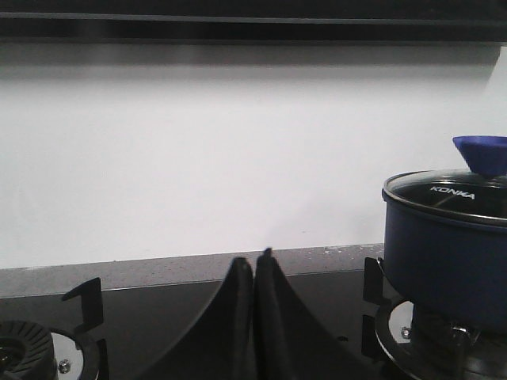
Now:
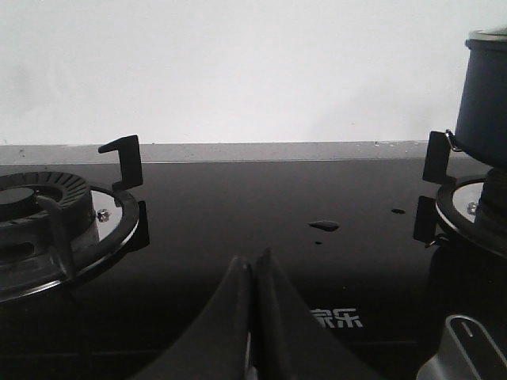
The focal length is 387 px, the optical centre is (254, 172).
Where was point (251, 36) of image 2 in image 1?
[207, 161]
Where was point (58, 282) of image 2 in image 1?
out of view
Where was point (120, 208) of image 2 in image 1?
[80, 353]
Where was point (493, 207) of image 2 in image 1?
[422, 335]
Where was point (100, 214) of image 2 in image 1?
[61, 365]
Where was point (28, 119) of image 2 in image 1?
out of view
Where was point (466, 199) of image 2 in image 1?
[400, 319]
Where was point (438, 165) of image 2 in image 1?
[375, 288]
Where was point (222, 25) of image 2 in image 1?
[180, 153]
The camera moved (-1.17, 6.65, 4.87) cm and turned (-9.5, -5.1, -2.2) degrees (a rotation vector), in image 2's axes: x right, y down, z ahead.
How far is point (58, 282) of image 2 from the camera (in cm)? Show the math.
Same point in image 1: out of view, so can't triangulate
Depth by eye ≈ 25.6 cm
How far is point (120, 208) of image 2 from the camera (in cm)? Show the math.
Same point in image 1: (80, 353)
Lens distortion: small
Without the rotation = (80, 353) rotated by (9.5, 5.1, 2.2) degrees = (124, 270)
Shift in y = 270 − 208 = 62 px
Pixels from centre = 270 − 172 = 98 px
Depth = (focal length × move down − pixels from centre × move ahead) ÷ shift = (387 × 6.65 − 98 × 4.87) ÷ 62 = (2573.55 − 477.26) ÷ 62 = 2096.29 ÷ 62 = 33.8 cm
